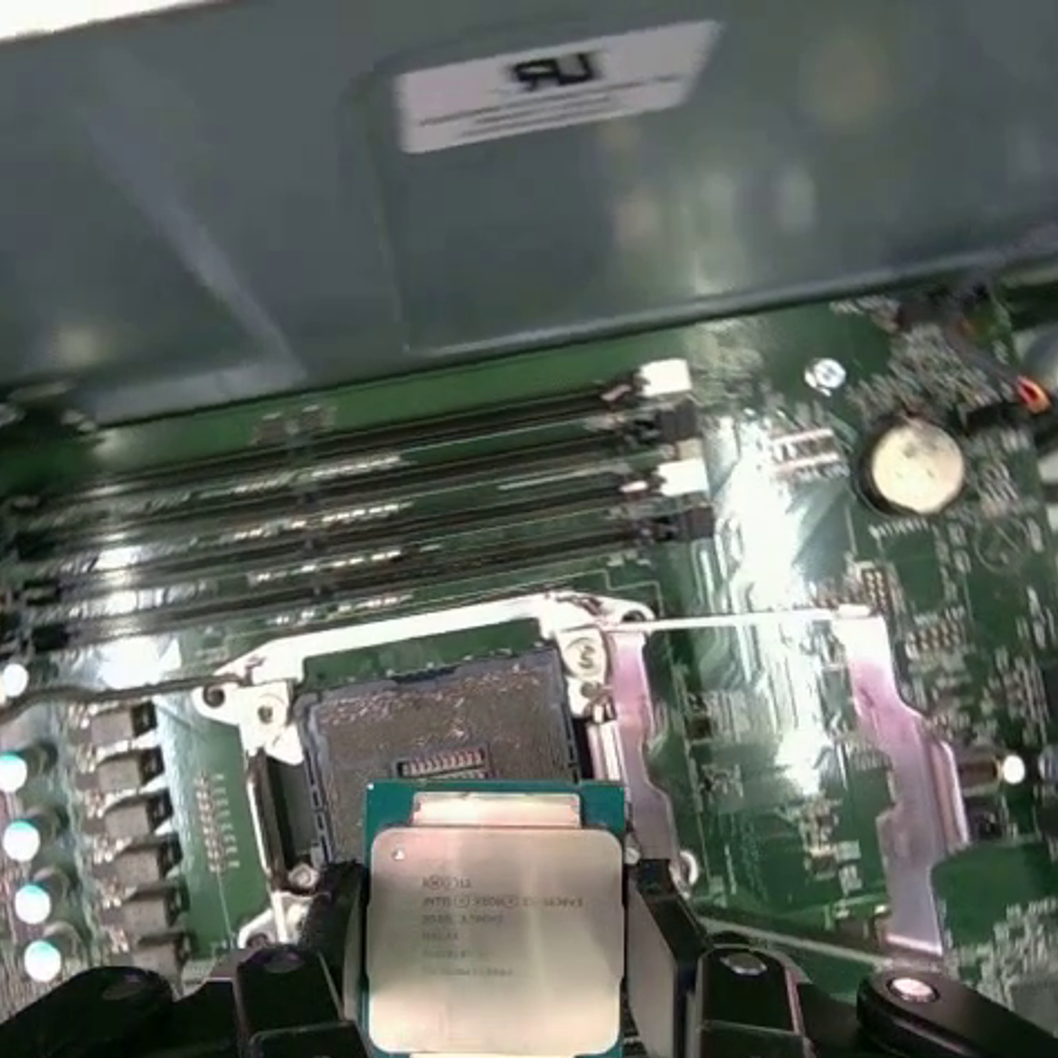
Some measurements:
Looking at a transparency of this image from its reverse side, is the green motherboard at (759, 674) to the right or left? left
Measuring in pixels up from the bottom edge of the photo, is the coin battery at (909, 464) at a greater height than the open black socket? yes
Is it true that the part of the green motherboard at (759, 674) is anywhere but the right half of the image? no
Compared with the coin battery at (909, 464), does the open black socket have more room between it and the photo's bottom edge? no
Does the open black socket sit sideways between the coin battery at (909, 464) and the image's left edge? yes
If the cpu is dragged toward the coin battery at (909, 464), which side of the cpu trails, left or right? left
